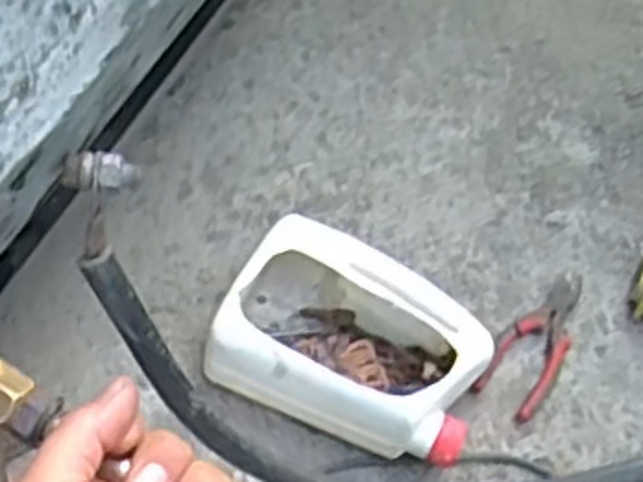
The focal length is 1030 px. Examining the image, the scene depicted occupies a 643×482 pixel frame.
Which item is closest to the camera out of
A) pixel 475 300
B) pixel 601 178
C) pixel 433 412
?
pixel 433 412

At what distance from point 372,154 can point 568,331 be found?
28.3 cm

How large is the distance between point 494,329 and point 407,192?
17.8 centimetres

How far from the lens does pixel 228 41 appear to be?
1.202 meters

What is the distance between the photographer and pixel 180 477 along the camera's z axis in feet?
1.314

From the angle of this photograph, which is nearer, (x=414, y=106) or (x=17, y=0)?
(x=17, y=0)

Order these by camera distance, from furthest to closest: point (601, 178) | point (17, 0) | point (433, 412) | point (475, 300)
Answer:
point (601, 178) > point (475, 300) > point (433, 412) > point (17, 0)

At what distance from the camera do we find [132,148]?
107.6cm

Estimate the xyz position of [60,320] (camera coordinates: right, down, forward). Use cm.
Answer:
(-24.4, 7.4, 95.5)

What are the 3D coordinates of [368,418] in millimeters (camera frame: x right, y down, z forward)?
(38, 143, 840)

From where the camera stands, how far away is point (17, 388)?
0.412m

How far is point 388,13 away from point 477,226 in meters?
0.335

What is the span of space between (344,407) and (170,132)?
401mm

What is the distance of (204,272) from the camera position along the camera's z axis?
999mm

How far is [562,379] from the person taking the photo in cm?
97.3

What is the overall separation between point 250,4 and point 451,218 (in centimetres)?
38.0

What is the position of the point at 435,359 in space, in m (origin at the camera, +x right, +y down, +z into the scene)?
(0.101, 0.106, 0.931)

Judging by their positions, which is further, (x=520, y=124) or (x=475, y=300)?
(x=520, y=124)

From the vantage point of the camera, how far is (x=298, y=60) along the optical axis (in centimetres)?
120.0

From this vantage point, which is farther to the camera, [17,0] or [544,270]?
[544,270]

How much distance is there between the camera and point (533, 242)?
1073mm

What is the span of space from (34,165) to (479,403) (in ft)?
1.823

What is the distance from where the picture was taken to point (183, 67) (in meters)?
1.158
